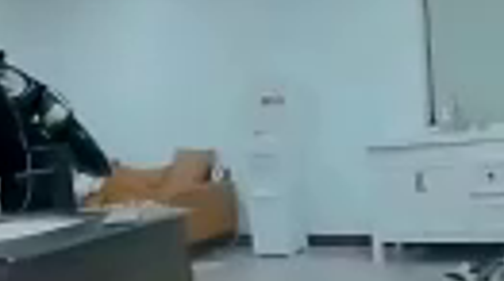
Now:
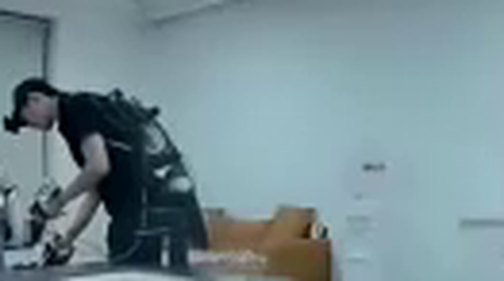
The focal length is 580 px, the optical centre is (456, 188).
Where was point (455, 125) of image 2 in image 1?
[354, 51]
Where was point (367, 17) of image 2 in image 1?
out of view
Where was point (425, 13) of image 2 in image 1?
out of view
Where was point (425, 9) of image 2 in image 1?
out of view
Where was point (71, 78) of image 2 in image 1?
out of view
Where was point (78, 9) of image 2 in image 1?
out of view
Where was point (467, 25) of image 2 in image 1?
out of view
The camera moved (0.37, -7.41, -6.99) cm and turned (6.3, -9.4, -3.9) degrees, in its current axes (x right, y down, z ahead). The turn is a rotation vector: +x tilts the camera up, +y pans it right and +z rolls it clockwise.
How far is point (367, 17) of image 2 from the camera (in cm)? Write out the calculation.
Same point in image 1: out of view, so can't triangulate
Depth ≈ 436.1 cm
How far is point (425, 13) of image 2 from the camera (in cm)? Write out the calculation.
Same point in image 1: out of view, so can't triangulate
Depth ≈ 416.5 cm
